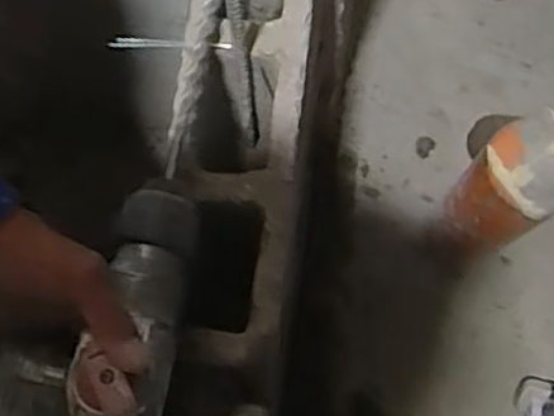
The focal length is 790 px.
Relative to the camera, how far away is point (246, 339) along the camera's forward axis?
538 millimetres

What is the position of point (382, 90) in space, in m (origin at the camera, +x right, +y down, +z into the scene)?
(0.173, -0.193, 1.288)

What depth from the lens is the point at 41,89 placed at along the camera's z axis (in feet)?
3.755

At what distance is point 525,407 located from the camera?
109.9cm

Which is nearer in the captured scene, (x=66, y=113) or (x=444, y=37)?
(x=66, y=113)

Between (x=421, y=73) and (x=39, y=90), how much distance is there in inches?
23.89

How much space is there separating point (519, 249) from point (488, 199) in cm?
36.1

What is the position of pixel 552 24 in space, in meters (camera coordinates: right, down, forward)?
(0.460, -0.307, 1.312)

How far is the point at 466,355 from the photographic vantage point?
117.5 cm

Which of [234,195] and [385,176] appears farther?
[385,176]

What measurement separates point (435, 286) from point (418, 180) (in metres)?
0.170

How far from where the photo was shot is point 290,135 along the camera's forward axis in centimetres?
56.5

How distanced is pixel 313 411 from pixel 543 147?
0.552 metres

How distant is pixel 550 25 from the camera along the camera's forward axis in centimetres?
131.1

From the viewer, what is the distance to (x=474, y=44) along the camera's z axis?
130.9 cm

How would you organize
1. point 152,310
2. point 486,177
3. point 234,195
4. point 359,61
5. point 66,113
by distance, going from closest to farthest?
point 152,310
point 234,195
point 486,177
point 66,113
point 359,61

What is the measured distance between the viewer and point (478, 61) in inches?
51.36

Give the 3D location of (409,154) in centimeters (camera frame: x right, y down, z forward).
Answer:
(21.1, -8.5, 125.3)

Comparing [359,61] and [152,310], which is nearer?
[152,310]

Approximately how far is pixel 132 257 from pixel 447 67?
944 mm

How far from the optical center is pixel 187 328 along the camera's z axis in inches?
21.29

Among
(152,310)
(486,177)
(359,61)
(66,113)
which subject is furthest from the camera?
(359,61)

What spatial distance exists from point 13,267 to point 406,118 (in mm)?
943
